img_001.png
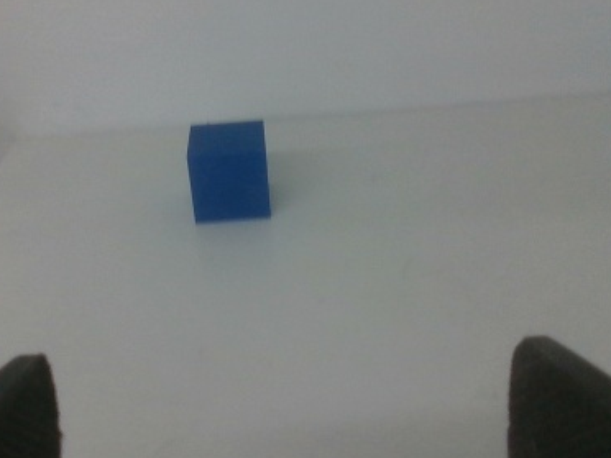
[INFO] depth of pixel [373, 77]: 62.5 centimeters
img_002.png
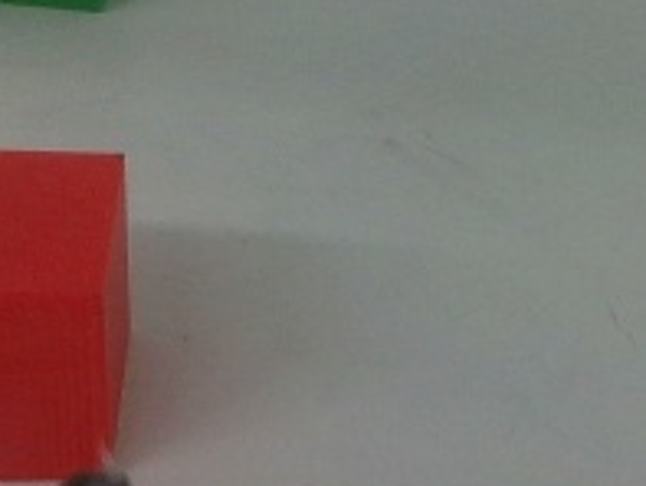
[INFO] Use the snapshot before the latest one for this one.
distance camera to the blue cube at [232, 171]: 47.1 centimeters
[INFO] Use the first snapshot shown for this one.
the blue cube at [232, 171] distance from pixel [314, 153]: 12.3 centimeters
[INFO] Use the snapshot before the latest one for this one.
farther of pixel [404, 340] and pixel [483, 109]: pixel [483, 109]
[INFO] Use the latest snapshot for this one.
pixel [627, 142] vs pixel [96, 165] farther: pixel [627, 142]
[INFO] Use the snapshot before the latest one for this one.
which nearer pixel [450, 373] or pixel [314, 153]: pixel [450, 373]
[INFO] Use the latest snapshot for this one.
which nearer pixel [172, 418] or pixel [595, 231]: pixel [172, 418]
